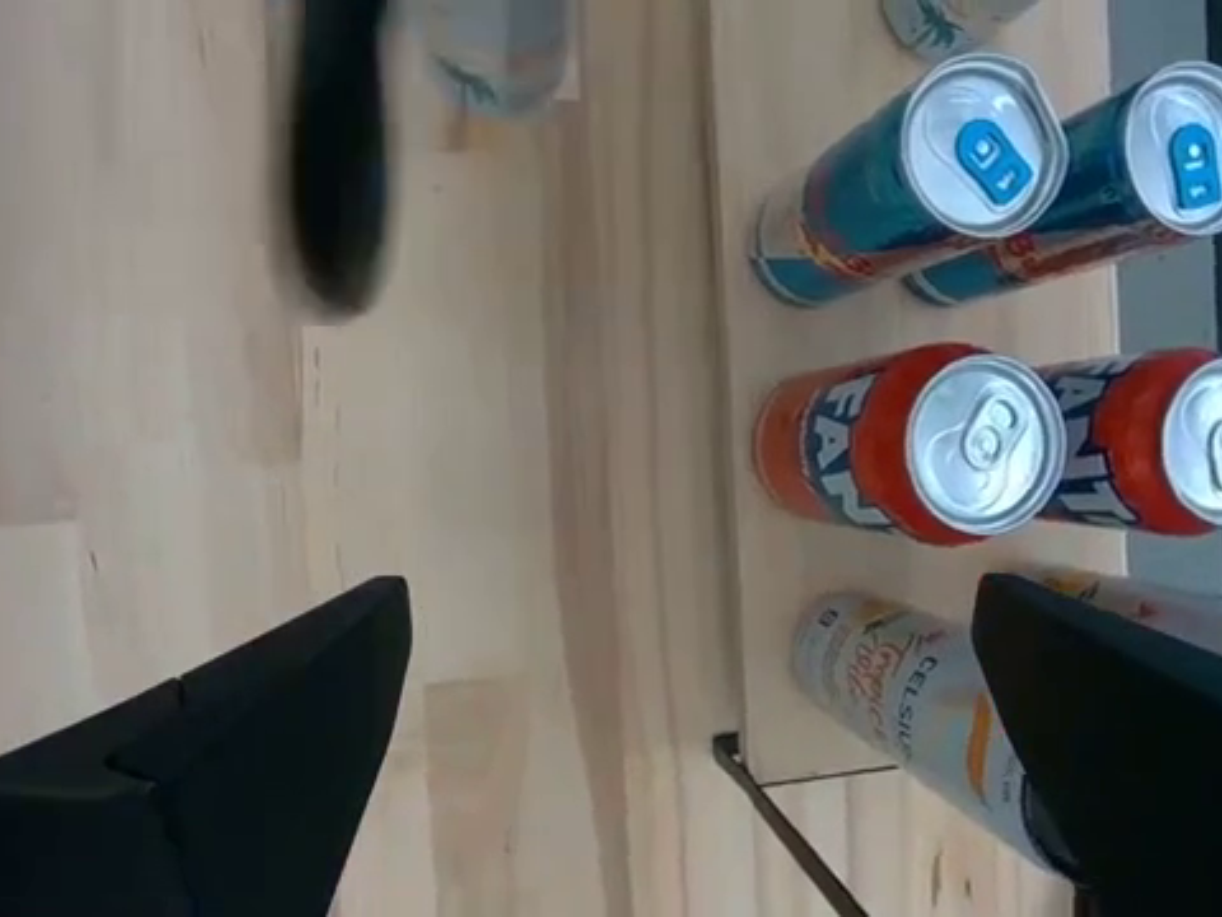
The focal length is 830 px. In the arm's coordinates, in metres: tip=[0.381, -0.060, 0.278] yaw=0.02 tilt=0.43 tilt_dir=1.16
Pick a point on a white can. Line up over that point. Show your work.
White can: at (882, 661)
Where the gripper would land: (529, 519)
Gap right in the picture ≈ 0.118 m
Gap up in the picture ≈ -0.046 m
Picture right, in the arm's axes = (cos(yaw), sin(yaw)) = (cos(0.02), sin(0.02)) = (1.000, 0.020)
Picture up, in the arm's axes = (-sin(yaw), cos(yaw)) = (-0.020, 1.000)
Move = gap right × picture right + gap up × picture up = 0.118 × (1.000, 0.020) + (-0.046) × (-0.020, 1.000) = (0.119, -0.044) m
New position = tip + move = (0.381, -0.060) + (0.119, -0.044) = (0.500, -0.104) m
Distance to move = √(0.119² + (-0.044)²) = 0.127 m
Already lined up (within 0.02 m)? 0.127 ≥ 0.02, so no
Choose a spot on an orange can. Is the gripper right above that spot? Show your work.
Orange can: at (912, 441)
Where the gripper would land: (529, 519)
Gap right in the picture ≈ 0.101 m
Gap up in the picture ≈ 0.029 m
Picture right, in the arm's axes = (cos(yaw), sin(yaw)) = (cos(0.02), sin(0.02)) = (1.000, 0.020)
Picture up, in the arm's axes = (-sin(yaw), cos(yaw)) = (-0.020, 1.000)
Move = gap right × picture right + gap up × picture up = 0.101 × (1.000, 0.020) + 0.029 × (-0.020, 1.000) = (0.100, 0.031) m
New position = tip + move = (0.381, -0.060) + (0.100, 0.031) = (0.481, -0.029) m
Distance to move = √(0.100² + 0.031²) = 0.105 m
Lined up (within 0.02 m)? 0.105 ≥ 0.02, so no
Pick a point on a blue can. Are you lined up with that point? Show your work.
Blue can: at (1172, 141)
Where the gripper would land: (529, 519)
Gap right in the picture ≈ 0.178 m
Gap up in the picture ≈ 0.121 m
Picture right, in the arm's axes = (cos(yaw), sin(yaw)) = (cos(0.02), sin(0.02)) = (1.000, 0.020)
Picture up, in the arm's axes = (-sin(yaw), cos(yaw)) = (-0.020, 1.000)
Move = gap right × picture right + gap up × picture up = 0.178 × (1.000, 0.020) + 0.121 × (-0.020, 1.000) = (0.176, 0.125) m
New position = tip + move = (0.381, -0.060) + (0.176, 0.125) = (0.557, 0.065) m
Distance to move = √(0.176² + 0.125²) = 0.216 m
Lined up (within 0.02 m)? 0.216 ≥ 0.02, so no
